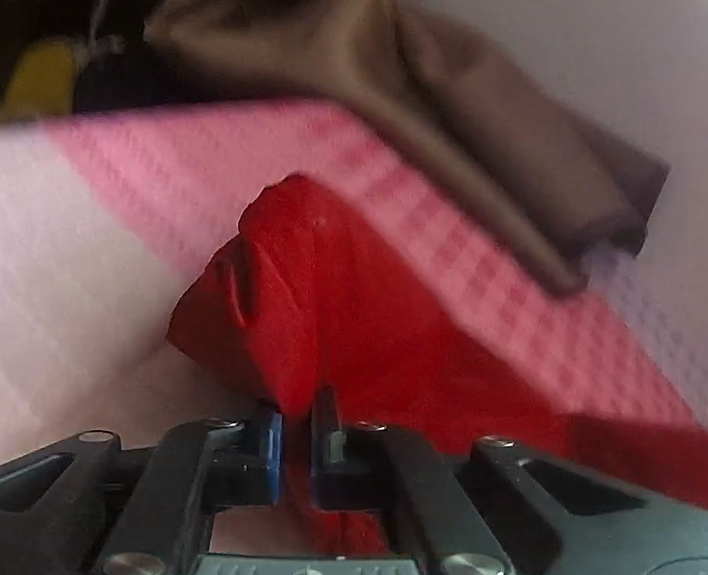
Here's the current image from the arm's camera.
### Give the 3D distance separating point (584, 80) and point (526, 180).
~156 millimetres.

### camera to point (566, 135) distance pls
~446 millimetres.

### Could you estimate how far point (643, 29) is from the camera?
~440 millimetres.

